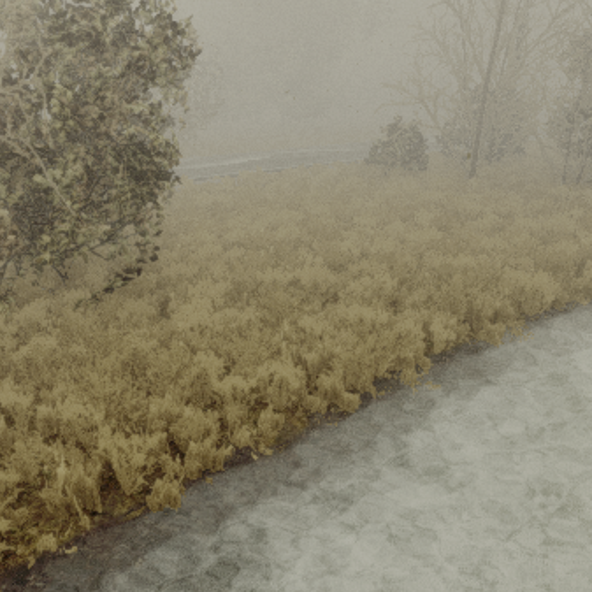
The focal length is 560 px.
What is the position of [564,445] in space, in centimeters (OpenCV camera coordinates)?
(275, 156, 620)

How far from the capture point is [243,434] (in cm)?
575

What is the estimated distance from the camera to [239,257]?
35.8 ft

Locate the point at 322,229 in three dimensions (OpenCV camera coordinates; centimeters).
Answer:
(53, -149, 1282)

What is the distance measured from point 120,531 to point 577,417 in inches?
201

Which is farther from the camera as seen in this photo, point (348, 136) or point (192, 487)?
point (348, 136)

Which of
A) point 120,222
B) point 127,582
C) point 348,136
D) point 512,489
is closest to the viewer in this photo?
point 127,582

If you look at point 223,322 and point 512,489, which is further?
point 223,322

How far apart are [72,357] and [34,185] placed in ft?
9.16

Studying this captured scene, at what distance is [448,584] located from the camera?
442 centimetres

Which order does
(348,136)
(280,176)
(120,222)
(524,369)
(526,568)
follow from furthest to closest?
(348,136), (280,176), (120,222), (524,369), (526,568)

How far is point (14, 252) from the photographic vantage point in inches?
337

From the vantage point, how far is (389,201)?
15.1 meters

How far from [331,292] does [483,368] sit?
2748 millimetres

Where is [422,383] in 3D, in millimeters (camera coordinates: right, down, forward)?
(1506, 1079, 7091)

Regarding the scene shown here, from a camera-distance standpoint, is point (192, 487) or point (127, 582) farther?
point (192, 487)

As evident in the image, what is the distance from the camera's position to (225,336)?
7.69m

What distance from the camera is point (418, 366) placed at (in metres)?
7.48

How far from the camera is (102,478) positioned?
508 cm

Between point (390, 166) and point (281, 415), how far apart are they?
1763cm

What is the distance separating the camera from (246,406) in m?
6.12
